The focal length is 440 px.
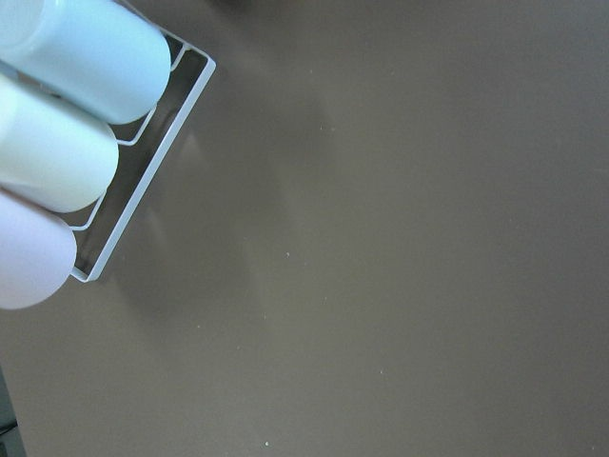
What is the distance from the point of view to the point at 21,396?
418 millimetres

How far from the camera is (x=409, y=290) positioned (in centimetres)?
35.5

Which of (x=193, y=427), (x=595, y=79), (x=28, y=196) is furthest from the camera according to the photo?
(x=193, y=427)

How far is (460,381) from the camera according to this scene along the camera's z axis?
35.0 cm

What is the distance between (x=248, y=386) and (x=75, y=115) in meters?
0.248

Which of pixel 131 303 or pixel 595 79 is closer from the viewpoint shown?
pixel 595 79

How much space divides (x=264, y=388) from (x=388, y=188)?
0.652ft

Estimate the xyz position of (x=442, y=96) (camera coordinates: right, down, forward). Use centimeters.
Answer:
(10.7, -10.5, 34.7)

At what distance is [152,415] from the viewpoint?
0.395 m

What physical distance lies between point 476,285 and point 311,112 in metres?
0.191

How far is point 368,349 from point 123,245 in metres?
0.234

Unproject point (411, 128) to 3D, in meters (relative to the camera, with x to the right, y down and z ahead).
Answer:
(0.085, -0.082, 0.352)

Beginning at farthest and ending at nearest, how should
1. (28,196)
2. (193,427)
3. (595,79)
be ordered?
(193,427)
(595,79)
(28,196)

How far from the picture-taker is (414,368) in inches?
13.99

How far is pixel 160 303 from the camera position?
0.392 meters

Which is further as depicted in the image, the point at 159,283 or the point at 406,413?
the point at 159,283

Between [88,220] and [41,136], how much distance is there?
0.147 metres

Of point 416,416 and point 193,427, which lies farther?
point 193,427

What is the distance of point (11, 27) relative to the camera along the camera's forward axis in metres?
0.235

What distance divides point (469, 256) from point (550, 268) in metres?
0.059

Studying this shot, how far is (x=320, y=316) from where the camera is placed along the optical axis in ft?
1.207

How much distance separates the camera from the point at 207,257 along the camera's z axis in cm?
38.3

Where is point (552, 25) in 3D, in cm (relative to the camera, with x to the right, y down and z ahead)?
(18.7, -15.6, 33.3)
